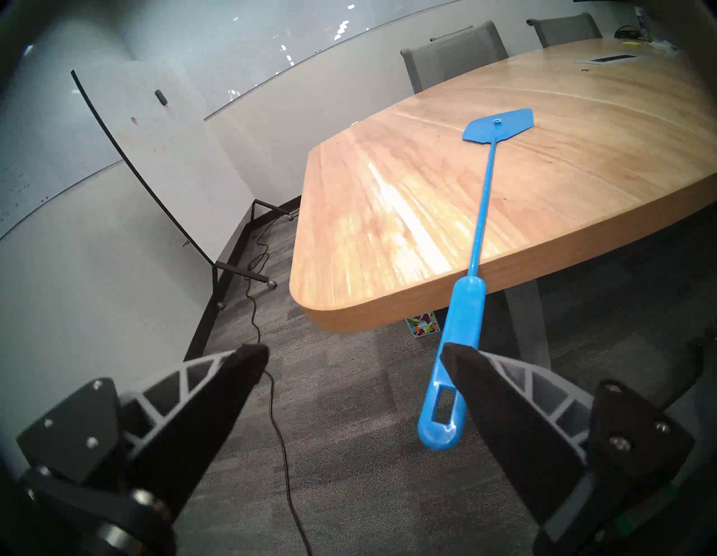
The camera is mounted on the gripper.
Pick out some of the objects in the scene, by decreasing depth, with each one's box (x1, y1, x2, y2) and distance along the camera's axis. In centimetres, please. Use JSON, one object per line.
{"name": "whiteboard", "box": [119, 0, 460, 117], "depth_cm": 205.0}
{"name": "whiteboard", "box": [75, 61, 254, 263], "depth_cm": 156.6}
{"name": "gray mesh chair", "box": [401, 20, 508, 94], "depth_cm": 108.5}

